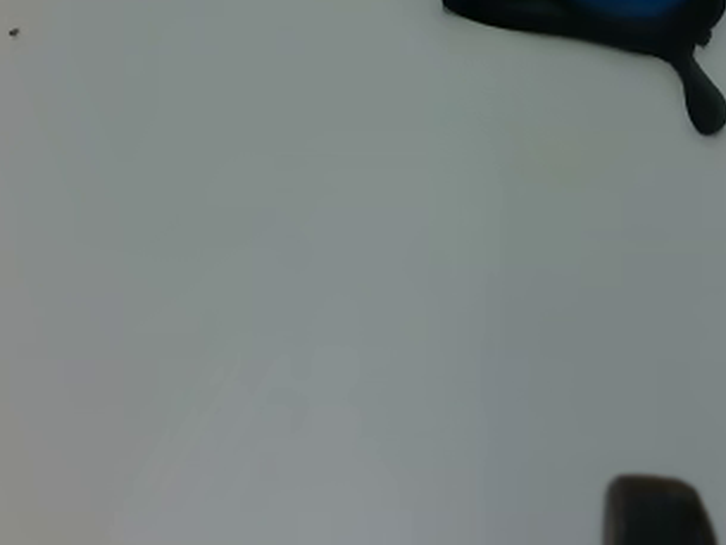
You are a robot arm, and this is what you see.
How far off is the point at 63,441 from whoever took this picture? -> 19.9 inches.
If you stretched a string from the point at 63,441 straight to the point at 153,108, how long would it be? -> 5.5 inches.
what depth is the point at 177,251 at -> 21.3 inches.
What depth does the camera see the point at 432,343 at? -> 20.5 inches.
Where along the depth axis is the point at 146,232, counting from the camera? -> 21.4 inches.
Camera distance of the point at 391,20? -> 23.2 inches.
